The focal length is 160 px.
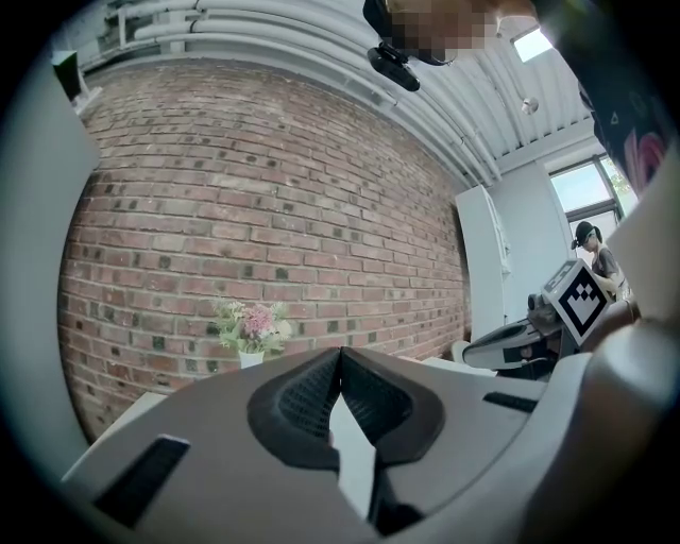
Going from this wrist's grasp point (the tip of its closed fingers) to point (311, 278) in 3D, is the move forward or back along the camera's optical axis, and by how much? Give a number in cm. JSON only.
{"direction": "forward", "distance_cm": 44.4}

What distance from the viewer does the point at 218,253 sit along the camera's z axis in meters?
0.421

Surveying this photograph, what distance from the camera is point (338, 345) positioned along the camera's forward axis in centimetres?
56.0

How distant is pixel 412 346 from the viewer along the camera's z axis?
0.752 meters

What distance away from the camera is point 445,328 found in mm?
936

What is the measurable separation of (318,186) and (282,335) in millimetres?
572

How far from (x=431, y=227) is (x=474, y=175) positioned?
176.9cm

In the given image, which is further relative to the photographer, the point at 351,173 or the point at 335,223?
the point at 351,173

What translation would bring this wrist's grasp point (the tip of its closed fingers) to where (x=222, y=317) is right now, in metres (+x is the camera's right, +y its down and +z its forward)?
(-0.283, 0.060, 0.215)

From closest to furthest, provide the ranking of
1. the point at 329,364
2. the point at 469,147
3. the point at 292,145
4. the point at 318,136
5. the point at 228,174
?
1. the point at 329,364
2. the point at 228,174
3. the point at 292,145
4. the point at 318,136
5. the point at 469,147

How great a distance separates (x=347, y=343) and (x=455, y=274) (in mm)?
1040

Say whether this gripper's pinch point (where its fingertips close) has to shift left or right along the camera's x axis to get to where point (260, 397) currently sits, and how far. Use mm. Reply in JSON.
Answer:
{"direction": "left", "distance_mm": 37}

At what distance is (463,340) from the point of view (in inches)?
42.26

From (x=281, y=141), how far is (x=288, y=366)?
2.676ft

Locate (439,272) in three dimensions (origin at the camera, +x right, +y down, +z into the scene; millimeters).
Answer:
(670, 21, 968)

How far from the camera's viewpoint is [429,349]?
82.3 centimetres

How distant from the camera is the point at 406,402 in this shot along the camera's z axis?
48 mm

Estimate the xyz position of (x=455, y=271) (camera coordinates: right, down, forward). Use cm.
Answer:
(91.3, 1.6, 109.9)

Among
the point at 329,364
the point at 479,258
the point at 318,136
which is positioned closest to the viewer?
the point at 329,364

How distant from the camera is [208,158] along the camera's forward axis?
0.423 m

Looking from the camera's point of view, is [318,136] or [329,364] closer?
[329,364]

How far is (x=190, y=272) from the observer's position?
375 mm

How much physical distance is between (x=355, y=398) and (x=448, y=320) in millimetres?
1199

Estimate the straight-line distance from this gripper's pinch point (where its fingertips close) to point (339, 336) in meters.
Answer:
0.500

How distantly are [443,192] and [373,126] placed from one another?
0.853 metres

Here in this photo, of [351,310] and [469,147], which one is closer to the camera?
[351,310]

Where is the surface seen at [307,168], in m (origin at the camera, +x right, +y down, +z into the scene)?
(-0.133, -0.432, 0.613)
